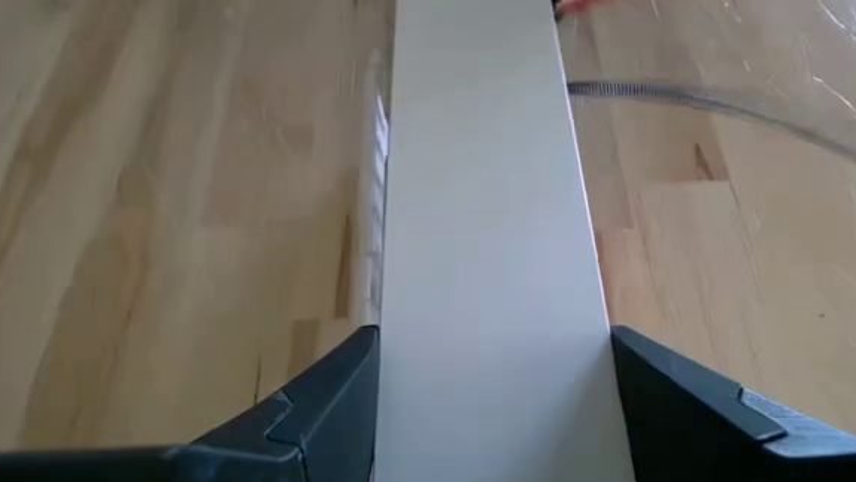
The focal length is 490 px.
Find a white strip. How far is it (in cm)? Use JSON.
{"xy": [503, 460], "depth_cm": 9.0}
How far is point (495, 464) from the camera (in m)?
0.089
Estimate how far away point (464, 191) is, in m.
0.122
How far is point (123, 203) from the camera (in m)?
0.199
